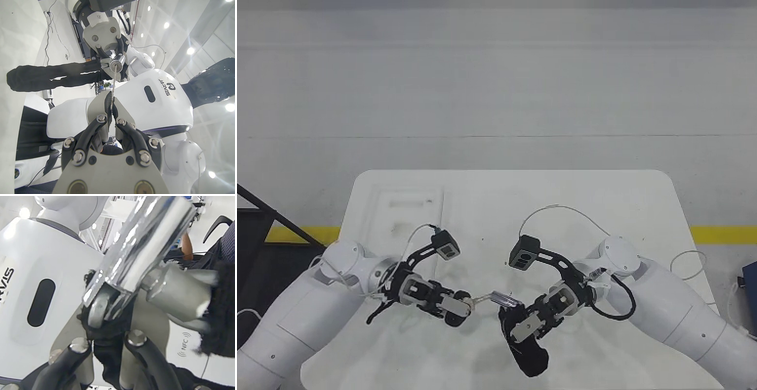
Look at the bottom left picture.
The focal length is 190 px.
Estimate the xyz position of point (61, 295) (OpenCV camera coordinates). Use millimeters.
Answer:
(-86, 5, 280)

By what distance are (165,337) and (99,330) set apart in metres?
0.04

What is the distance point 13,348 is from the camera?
0.25 metres

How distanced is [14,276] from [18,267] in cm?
1.5

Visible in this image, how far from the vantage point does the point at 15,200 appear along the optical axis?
3826 millimetres

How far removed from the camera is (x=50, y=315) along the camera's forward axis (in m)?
0.27

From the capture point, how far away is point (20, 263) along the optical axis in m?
0.26

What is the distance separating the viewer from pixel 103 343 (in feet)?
0.34

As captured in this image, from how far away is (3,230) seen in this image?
0.33 metres

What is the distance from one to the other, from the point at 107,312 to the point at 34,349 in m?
0.21

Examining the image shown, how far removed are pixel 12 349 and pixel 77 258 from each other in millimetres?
160

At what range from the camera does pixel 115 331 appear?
0.10 m

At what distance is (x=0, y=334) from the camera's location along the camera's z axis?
9.70 inches

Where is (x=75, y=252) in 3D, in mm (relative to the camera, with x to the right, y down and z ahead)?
(-71, -63, 303)

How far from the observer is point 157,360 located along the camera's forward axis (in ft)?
0.25

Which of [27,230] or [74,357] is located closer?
[74,357]

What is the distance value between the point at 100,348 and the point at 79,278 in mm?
201

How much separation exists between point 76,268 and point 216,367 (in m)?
0.26

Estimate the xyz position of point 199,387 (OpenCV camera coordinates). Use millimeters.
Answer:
(31, 36, 72)

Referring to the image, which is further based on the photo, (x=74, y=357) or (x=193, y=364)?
(x=193, y=364)
